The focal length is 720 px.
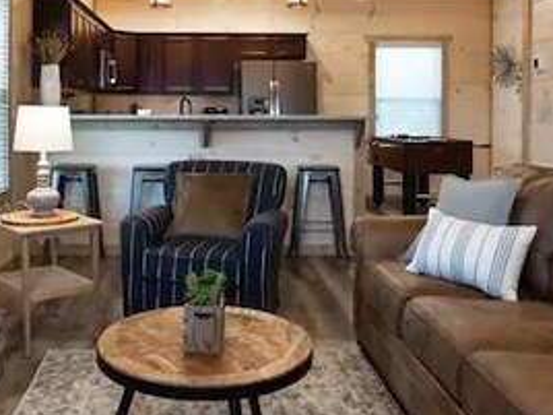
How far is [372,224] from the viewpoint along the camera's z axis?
11.7 feet

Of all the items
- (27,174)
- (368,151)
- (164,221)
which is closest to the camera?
(164,221)

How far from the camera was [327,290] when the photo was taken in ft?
15.6

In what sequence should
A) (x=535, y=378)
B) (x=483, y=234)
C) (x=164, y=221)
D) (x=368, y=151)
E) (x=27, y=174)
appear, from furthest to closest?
(x=368, y=151) > (x=27, y=174) > (x=164, y=221) > (x=483, y=234) > (x=535, y=378)

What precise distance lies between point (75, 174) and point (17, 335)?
2.05m

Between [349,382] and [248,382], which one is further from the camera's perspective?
[349,382]

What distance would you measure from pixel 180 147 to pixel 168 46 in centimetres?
339

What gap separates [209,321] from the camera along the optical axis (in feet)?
7.76

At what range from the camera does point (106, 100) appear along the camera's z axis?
28.7 feet

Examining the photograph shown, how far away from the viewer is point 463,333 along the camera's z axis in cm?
242

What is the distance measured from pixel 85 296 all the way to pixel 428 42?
616 centimetres

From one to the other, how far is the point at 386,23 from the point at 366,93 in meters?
0.91

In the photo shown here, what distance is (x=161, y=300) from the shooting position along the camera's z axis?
3.75 m

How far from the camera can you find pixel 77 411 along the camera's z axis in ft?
9.35

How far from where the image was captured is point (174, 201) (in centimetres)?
434

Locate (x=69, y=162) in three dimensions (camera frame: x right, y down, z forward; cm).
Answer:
(-163, -36, 550)

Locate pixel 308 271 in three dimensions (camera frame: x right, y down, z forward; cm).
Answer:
(21, 44, 522)

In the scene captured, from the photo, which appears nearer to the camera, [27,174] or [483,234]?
[483,234]

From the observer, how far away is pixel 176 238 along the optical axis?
4.02 m

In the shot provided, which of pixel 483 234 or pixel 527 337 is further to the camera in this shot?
pixel 483 234

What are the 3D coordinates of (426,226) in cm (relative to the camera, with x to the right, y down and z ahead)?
(67, 7, 337)

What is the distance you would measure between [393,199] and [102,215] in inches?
164

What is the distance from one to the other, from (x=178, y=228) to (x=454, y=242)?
170cm
